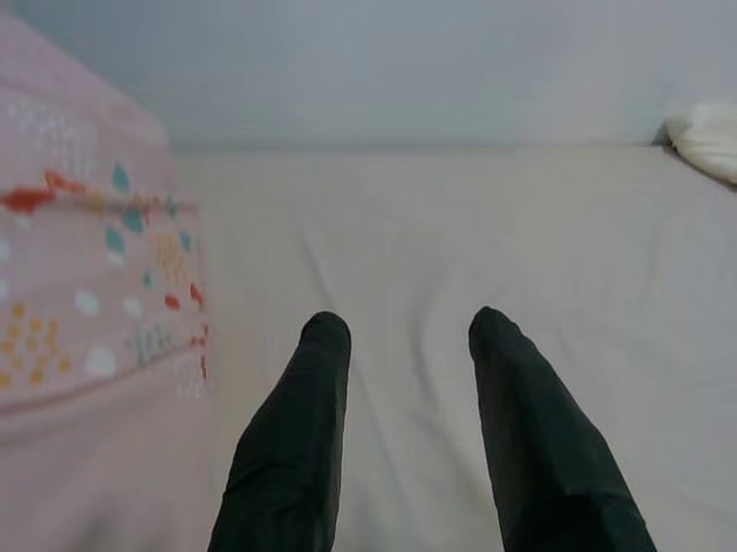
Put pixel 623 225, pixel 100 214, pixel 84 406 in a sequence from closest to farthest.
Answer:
pixel 84 406 < pixel 100 214 < pixel 623 225

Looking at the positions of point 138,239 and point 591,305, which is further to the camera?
point 591,305

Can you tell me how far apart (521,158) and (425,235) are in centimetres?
37.0

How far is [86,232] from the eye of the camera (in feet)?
1.169

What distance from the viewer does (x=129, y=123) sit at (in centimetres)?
50.2

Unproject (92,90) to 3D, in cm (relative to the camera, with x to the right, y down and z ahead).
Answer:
(-28.2, -18.5, 46.9)

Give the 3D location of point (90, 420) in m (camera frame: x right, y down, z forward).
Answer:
(-0.165, 0.085, 0.272)

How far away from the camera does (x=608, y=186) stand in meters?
0.925

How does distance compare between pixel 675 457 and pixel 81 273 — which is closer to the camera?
pixel 81 273

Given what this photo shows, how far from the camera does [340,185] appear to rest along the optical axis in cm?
81.0

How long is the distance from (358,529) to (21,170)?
383mm

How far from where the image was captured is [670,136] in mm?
1085

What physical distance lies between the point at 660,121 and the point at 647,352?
72.7 cm

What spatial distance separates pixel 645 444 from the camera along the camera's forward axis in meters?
0.496

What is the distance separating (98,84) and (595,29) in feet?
2.739

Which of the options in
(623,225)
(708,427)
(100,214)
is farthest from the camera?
(623,225)

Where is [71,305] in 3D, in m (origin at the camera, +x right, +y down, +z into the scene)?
(-0.195, 0.020, 0.303)

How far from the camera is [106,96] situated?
1.606 feet

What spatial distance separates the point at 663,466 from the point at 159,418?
0.483 m

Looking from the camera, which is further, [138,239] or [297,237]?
[297,237]

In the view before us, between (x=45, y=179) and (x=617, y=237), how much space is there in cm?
80.4

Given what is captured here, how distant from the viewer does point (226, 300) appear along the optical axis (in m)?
0.583

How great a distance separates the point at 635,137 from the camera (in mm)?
1092
